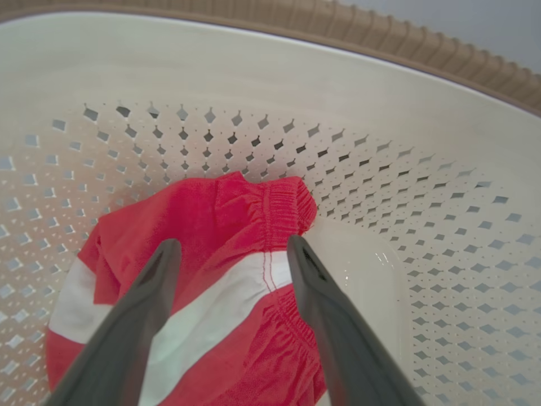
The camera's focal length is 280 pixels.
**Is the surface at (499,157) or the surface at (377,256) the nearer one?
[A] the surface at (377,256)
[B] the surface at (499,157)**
[B] the surface at (499,157)

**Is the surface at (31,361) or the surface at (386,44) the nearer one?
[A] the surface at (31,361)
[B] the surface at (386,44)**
[B] the surface at (386,44)

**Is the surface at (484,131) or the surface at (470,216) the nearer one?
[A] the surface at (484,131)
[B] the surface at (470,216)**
[A] the surface at (484,131)

